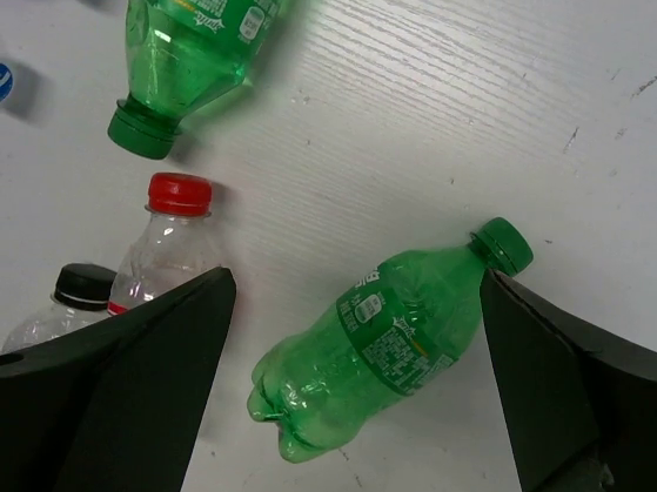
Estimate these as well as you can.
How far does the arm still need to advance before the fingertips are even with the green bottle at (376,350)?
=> Something like 0.9 cm.
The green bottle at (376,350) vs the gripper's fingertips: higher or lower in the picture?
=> The green bottle at (376,350) is lower in the picture.
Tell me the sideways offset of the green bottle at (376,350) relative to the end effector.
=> Probably 0.6 cm to the right.
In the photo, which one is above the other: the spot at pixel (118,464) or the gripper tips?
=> The gripper tips appear above the spot at pixel (118,464) in the photo.
